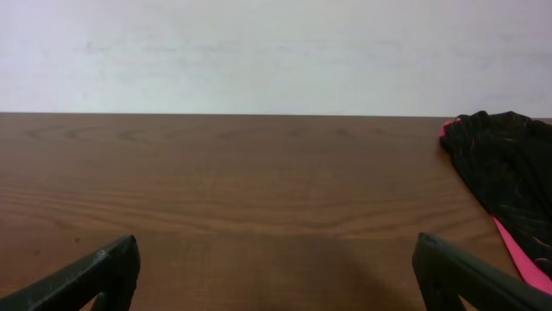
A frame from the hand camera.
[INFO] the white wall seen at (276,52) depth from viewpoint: 0.54 metres
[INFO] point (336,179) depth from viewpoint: 0.41 metres
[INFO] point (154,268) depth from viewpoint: 0.28 metres
